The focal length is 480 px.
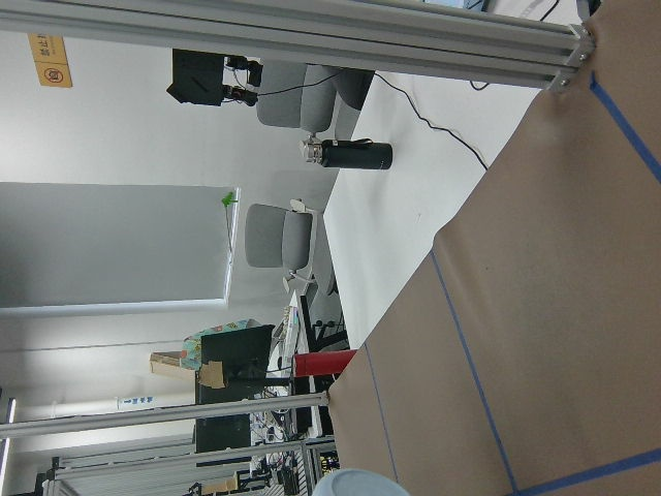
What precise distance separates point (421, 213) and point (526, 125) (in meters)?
0.502

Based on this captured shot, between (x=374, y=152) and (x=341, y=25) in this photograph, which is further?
(x=374, y=152)

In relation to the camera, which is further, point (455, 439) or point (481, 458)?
point (455, 439)

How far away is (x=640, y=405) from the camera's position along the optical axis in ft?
1.522

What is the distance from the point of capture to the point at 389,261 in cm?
127.9

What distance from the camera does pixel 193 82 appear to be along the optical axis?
1180 millimetres

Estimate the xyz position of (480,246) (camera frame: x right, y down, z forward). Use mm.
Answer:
(221, 0, 710)

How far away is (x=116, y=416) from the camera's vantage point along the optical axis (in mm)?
1293

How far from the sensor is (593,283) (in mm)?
517

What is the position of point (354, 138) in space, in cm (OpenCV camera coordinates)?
(7.4, -34.5, 153.2)

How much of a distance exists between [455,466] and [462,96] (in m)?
0.678

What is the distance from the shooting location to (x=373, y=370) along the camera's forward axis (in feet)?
3.672

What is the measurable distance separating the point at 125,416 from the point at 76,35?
1.166 metres

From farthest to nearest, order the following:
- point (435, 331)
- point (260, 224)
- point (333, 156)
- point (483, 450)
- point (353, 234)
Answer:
1. point (260, 224)
2. point (353, 234)
3. point (333, 156)
4. point (435, 331)
5. point (483, 450)

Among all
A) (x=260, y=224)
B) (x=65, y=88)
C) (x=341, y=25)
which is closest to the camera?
(x=341, y=25)

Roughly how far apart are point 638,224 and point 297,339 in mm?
1933

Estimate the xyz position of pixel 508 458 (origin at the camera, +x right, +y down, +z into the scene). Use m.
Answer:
(0.243, 0.291, 0.656)

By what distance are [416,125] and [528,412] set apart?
0.713m

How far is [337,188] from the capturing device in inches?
67.16

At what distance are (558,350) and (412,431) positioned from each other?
1.470ft

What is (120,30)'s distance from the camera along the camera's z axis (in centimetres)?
39.5

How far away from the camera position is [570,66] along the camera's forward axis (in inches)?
20.42

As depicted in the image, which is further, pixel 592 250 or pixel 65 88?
pixel 65 88
